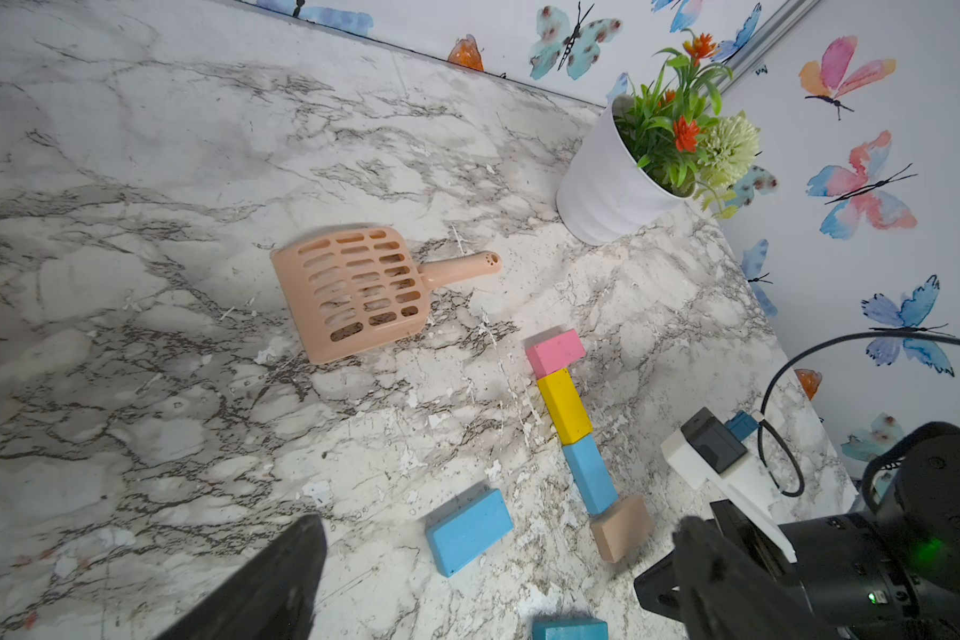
Along the tool axis, the tan wood block at (621,526) sits beyond the tool tip by 141 mm.
Horizontally, the tan wood block at (621,526) is offset from the gripper to the right.
